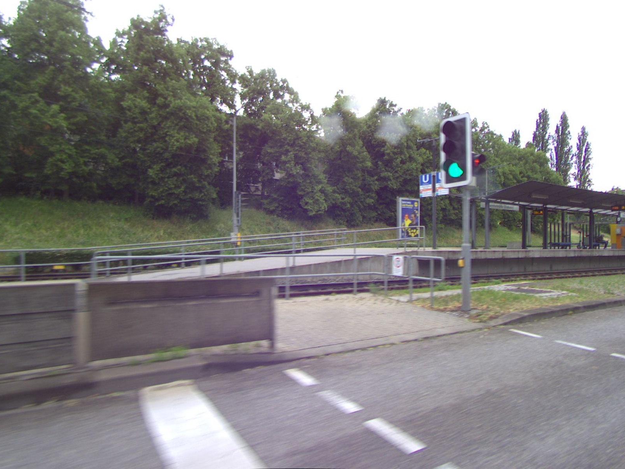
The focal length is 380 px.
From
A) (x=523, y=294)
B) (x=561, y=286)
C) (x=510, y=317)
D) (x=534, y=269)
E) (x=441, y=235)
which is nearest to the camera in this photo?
(x=510, y=317)

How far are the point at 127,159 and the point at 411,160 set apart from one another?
31596 mm

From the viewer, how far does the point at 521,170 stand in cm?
6715

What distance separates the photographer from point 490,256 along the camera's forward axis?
55.9 ft

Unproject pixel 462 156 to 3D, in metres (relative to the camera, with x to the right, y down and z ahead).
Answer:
(2.80, -1.41, 7.29)

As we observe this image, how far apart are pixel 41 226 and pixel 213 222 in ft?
38.3

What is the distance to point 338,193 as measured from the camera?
4107cm

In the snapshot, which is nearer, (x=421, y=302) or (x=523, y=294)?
(x=421, y=302)

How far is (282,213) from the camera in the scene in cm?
3762

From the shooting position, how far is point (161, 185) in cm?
2860

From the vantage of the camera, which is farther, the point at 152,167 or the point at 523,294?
the point at 152,167

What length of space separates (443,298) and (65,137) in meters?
26.2

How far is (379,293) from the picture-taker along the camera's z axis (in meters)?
8.97

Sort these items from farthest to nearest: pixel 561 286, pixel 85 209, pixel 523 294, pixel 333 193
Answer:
pixel 333 193, pixel 85 209, pixel 561 286, pixel 523 294

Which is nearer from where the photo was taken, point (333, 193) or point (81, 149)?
point (81, 149)

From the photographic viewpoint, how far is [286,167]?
1387 inches

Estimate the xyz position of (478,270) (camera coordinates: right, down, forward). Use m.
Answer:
(7.51, 1.58, 17.66)

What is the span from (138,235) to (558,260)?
1010 inches

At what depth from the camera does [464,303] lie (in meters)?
7.49

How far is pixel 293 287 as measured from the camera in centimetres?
1087

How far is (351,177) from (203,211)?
57.5ft

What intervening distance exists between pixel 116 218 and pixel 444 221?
40571mm

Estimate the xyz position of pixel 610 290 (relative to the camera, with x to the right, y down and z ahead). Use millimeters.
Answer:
(7873, 1435, 10383)
